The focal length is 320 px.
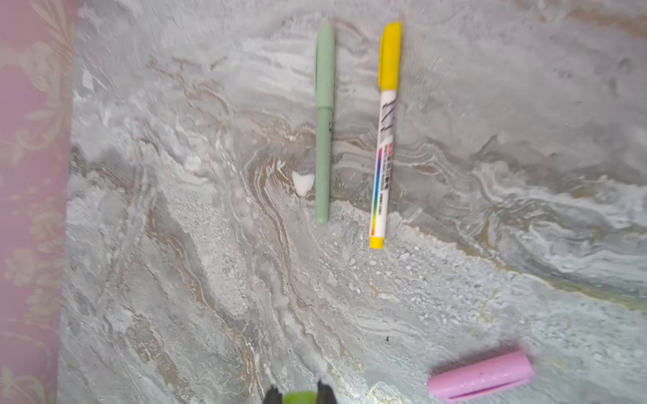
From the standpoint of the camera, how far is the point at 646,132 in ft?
0.57

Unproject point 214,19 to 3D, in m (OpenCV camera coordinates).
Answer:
(-0.107, -0.165, 0.310)

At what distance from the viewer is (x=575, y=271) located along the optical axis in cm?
18.2

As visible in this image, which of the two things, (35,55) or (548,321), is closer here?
(548,321)

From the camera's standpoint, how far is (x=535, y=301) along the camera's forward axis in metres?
0.19

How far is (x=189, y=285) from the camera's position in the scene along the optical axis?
1.004 feet

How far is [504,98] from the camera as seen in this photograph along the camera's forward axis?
20.2 centimetres

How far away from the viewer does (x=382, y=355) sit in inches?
8.70

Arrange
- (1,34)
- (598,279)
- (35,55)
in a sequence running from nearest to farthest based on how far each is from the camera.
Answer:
(598,279) → (1,34) → (35,55)

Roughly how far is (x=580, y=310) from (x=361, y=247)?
0.412 feet

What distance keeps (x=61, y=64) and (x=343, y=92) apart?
486 millimetres

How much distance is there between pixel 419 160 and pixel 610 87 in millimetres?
98

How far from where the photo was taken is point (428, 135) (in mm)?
219

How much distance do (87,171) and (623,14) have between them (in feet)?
1.69

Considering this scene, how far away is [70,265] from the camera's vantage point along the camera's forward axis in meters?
0.41

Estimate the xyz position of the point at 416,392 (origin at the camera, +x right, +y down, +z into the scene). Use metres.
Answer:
(0.062, 0.120, 0.210)

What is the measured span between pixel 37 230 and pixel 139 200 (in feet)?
0.80

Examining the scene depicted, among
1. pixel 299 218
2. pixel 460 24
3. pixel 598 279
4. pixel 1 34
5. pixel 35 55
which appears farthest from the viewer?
pixel 35 55

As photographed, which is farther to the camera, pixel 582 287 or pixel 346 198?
pixel 346 198

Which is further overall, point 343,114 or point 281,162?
point 281,162

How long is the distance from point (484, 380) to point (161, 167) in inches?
13.18

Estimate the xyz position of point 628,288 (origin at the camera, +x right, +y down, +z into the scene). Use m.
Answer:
(0.154, 0.042, 0.172)

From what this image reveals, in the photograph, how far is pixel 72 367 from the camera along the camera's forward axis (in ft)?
1.29
